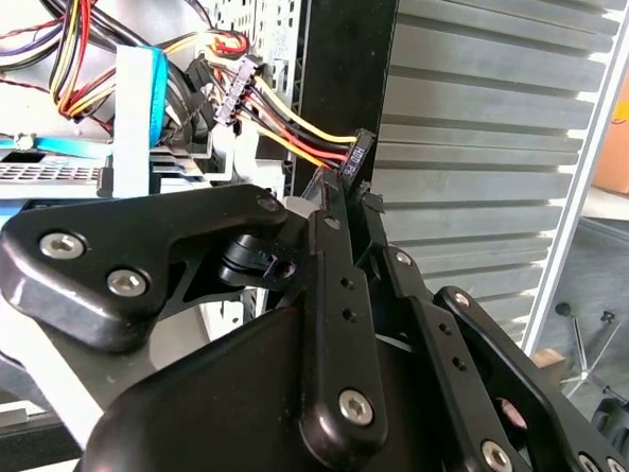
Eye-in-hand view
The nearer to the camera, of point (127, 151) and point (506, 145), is point (127, 151).
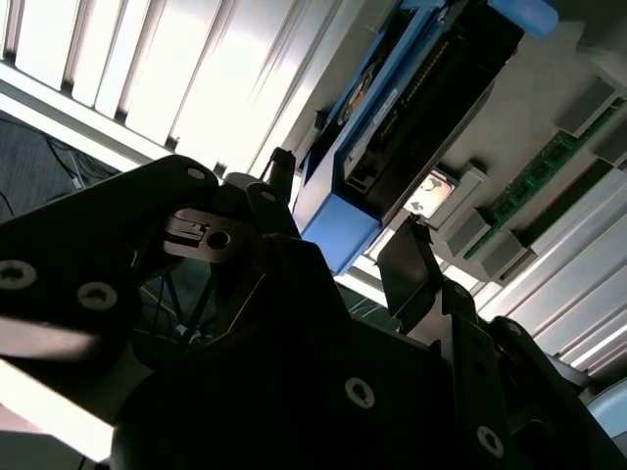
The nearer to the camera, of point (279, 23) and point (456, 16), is point (456, 16).
